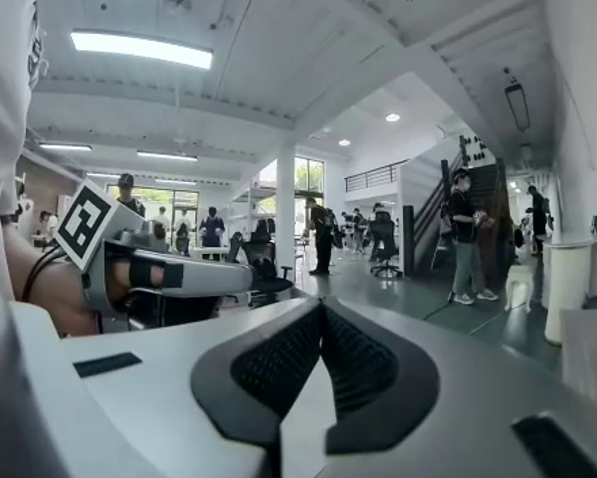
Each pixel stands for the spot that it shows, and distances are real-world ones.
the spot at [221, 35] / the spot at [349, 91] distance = 151 centimeters
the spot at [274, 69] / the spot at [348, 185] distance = 299 centimeters
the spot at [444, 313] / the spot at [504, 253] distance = 244 centimeters
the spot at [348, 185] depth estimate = 437 centimeters
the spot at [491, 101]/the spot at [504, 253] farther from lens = the spot at [504, 253]
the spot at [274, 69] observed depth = 184 centimeters
